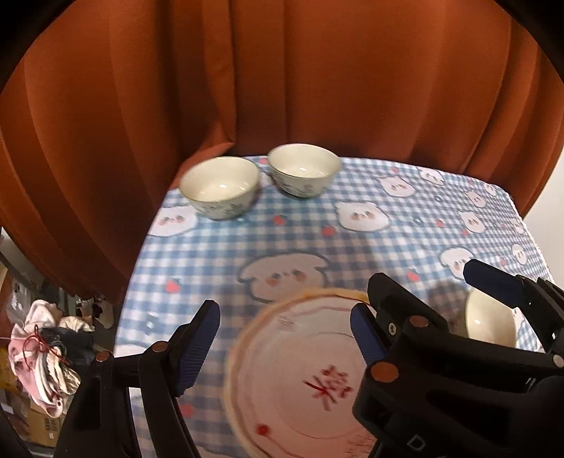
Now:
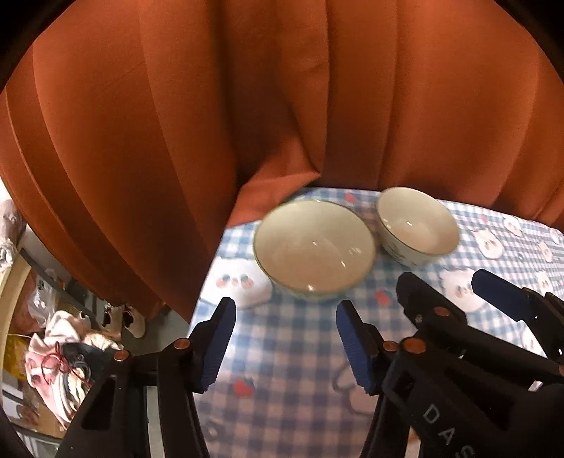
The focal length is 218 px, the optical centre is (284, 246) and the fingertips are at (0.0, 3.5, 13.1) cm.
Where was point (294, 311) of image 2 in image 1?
[211, 231]
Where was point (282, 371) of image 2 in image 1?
[199, 270]
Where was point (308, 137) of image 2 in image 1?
[224, 119]
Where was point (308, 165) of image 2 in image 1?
[225, 138]
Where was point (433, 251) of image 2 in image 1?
[314, 178]
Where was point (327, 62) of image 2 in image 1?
[233, 64]
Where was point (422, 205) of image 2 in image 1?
[308, 153]
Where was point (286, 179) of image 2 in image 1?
[210, 150]
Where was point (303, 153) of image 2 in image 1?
[222, 130]
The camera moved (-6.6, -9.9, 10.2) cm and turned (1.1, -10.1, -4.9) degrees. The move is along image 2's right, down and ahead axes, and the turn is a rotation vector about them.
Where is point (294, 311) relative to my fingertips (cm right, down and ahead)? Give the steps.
Same point in image 1: (211, 231)
Lens distortion: small
With the camera's turn undone = (211, 231) rotated by (-1.1, 10.1, 4.9) degrees = (253, 231)
Shift in y = 231 − 311 = -80 px
Pixels from centre = 231 − 246 = -15 px
Depth = (focal length × move down − pixels from centre × move ahead) / shift = (218 × (-9.9) − (-15) × 10.2) / (-80) = (-2158.2 − (-153)) / (-80) = -2005.2 / (-80) = 25.1 cm
Right of the camera ≈ 1.2 cm
Down from the camera ≈ 7.8 cm
From the fingertips = (right, down, depth) − fingertips = (1.2, 7.8, 25.1) − (0.0, 3.5, 13.1) = (1.2, 4.3, 12.0) cm
Between the fingers? no
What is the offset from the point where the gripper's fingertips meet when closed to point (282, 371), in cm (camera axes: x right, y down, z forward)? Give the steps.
Same point in image 1: (199, 270)
Lens distortion: too large to triangulate
Depth ≈ 19.8 cm
Right of the camera ≈ -0.2 cm
Down from the camera ≈ 13.0 cm
From the fingertips = (right, down, depth) − fingertips = (-0.2, 13.0, 19.8) − (0.0, 3.5, 13.1) = (-0.2, 9.5, 6.7) cm
Between the fingers? no
